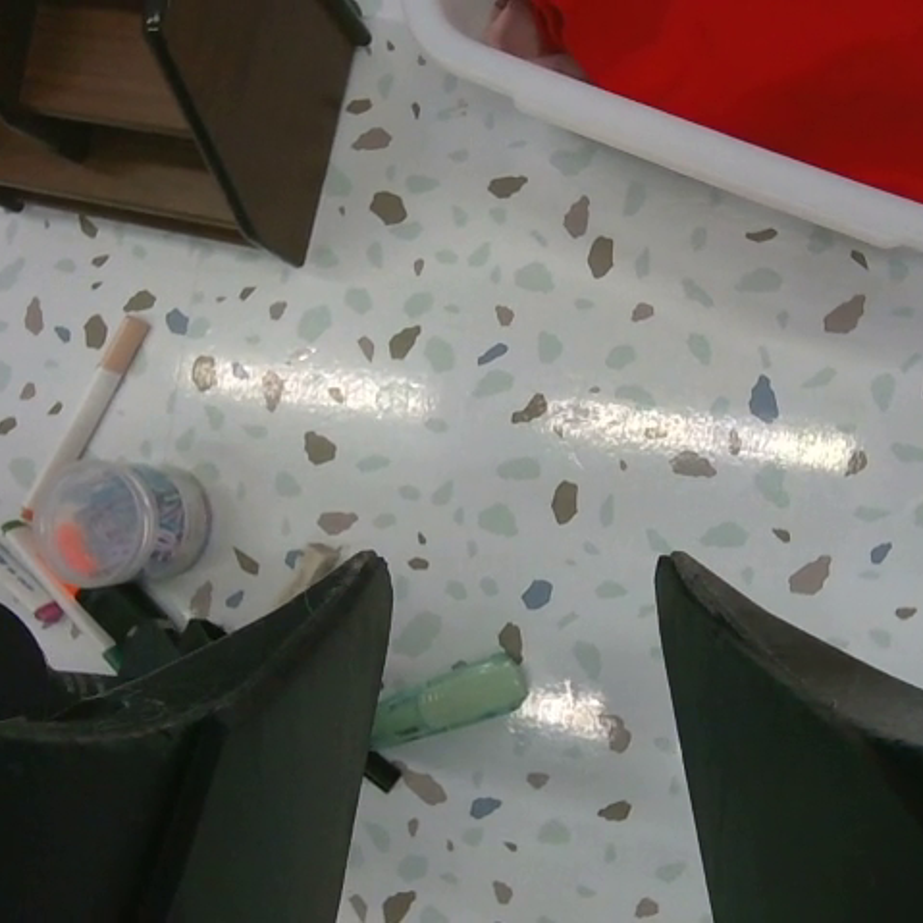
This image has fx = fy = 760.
lateral correction for the red cloth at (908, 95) - right 14cm
the dark brown wooden organizer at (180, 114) L/R of the jaws - left
end effector to the dark brown wooden organizer axial - 21cm
